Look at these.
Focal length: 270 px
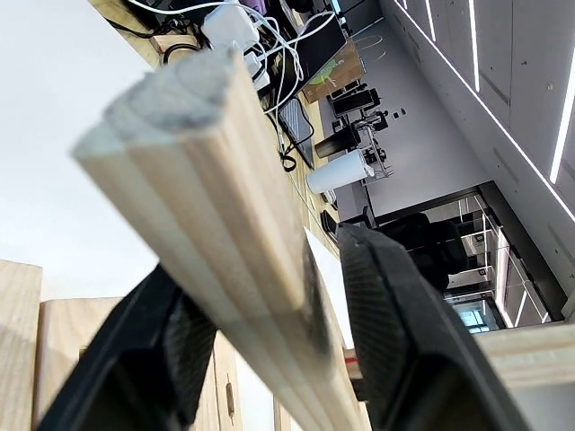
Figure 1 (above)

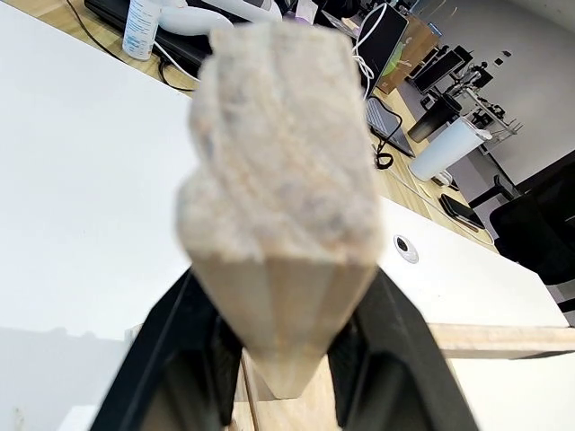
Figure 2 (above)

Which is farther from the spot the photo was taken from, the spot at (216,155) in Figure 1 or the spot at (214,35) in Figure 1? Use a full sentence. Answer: Measured from the camera, the farther of the spot at (216,155) in Figure 1 and the spot at (214,35) in Figure 1 is the spot at (214,35) in Figure 1.
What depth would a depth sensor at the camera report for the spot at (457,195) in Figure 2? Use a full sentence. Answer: As far as I can tell, the spot at (457,195) in Figure 2 is 32.1 inches from the camera.
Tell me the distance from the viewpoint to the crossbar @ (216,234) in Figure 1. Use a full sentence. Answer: The camera depth at the crossbar @ (216,234) in Figure 1 is 2.0 inches.
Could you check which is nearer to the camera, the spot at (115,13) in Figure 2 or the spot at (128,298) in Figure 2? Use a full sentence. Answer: Looking at the spot at (115,13) in Figure 2 and the spot at (128,298) in Figure 2, the camera sits closer to the spot at (128,298) in Figure 2.
